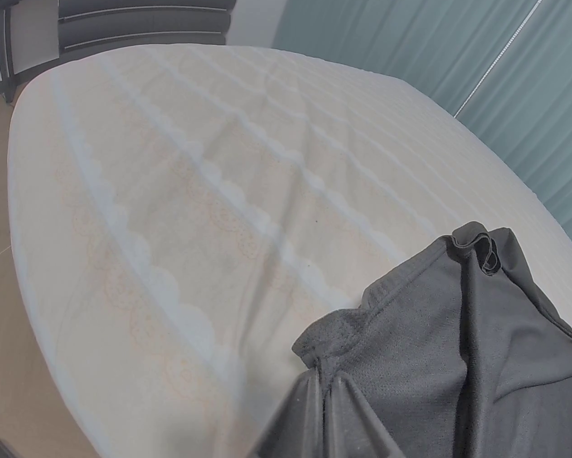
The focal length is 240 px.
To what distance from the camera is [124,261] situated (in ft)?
0.398

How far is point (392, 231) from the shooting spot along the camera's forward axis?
197mm

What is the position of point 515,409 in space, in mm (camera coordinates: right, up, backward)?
(188, -149, -101)

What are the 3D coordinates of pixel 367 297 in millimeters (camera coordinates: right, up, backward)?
(50, -42, -135)

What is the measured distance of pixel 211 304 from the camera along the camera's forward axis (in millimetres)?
120

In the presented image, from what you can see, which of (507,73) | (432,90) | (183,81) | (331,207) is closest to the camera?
(331,207)

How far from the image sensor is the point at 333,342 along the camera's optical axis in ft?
0.343

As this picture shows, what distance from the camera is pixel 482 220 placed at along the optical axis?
0.281 metres

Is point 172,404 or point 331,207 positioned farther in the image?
point 331,207

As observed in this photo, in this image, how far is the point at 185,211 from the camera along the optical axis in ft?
0.502

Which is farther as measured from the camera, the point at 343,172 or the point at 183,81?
the point at 183,81

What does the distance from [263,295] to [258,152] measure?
0.135 metres

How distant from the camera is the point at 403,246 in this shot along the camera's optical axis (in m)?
0.188

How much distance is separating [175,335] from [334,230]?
5.08 inches

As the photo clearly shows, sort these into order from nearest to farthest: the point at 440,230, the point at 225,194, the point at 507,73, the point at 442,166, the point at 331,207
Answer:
the point at 225,194 < the point at 331,207 < the point at 440,230 < the point at 442,166 < the point at 507,73

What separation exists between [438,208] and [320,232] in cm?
18.2

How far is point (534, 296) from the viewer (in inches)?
7.49

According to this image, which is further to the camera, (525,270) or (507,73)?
(507,73)

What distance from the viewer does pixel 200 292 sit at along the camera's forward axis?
12.3cm

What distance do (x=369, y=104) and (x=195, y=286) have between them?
476 mm

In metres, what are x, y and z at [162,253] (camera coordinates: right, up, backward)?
(-0.072, -0.013, -0.131)

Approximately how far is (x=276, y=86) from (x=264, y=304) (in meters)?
0.331

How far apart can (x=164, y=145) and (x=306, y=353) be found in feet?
0.625
